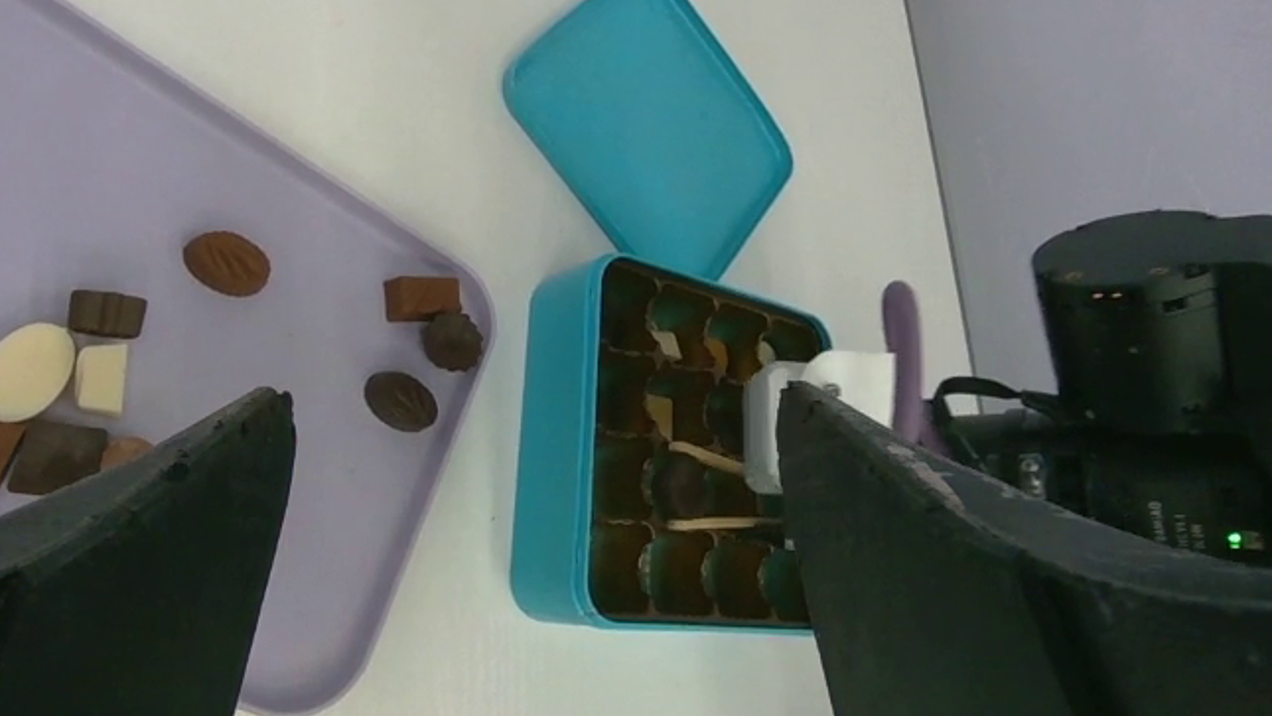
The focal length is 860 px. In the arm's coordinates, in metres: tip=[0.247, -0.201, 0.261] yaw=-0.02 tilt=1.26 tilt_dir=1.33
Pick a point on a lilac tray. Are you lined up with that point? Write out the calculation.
Lilac tray: at (4, 174)
Spot straight below the gripper: (191, 501)
Gap right in the picture ≈ -0.085 m
Gap up in the picture ≈ 0.120 m
Picture right, in the arm's axes = (cos(yaw), sin(yaw)) = (cos(-0.02), sin(-0.02)) = (1.000, -0.020)
Picture up, in the arm's axes = (-sin(yaw), cos(yaw)) = (0.020, 1.000)
Move = gap right × picture right + gap up × picture up = -0.085 × (1.000, -0.020) + 0.120 × (0.020, 1.000) = (-0.083, 0.122) m
Target = tip + move = (0.247, -0.201) + (-0.083, 0.122) = (0.164, -0.079) m
Length of the move = √((-0.083)² + 0.122²) = 0.148 m
Lined up (within 0.02 m)? 0.148 ≥ 0.02, so no
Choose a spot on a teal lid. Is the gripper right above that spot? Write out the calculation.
Teal lid: at (643, 117)
Spot straight below the gripper: (191, 501)
Gap right in the picture ≈ 0.247 m
Gap up in the picture ≈ 0.251 m
Picture right, in the arm's axes = (cos(yaw), sin(yaw)) = (cos(-0.02), sin(-0.02)) = (1.000, -0.020)
Picture up, in the arm's axes = (-sin(yaw), cos(yaw)) = (0.020, 1.000)
Move = gap right × picture right + gap up × picture up = 0.247 × (1.000, -0.020) + 0.251 × (0.020, 1.000) = (0.252, 0.246) m
Target = tip + move = (0.247, -0.201) + (0.252, 0.246) = (0.499, 0.045) m
Length of the move = √(0.252² + 0.246²) = 0.352 m
Lined up (within 0.02 m)? 0.352 ≥ 0.02, so no
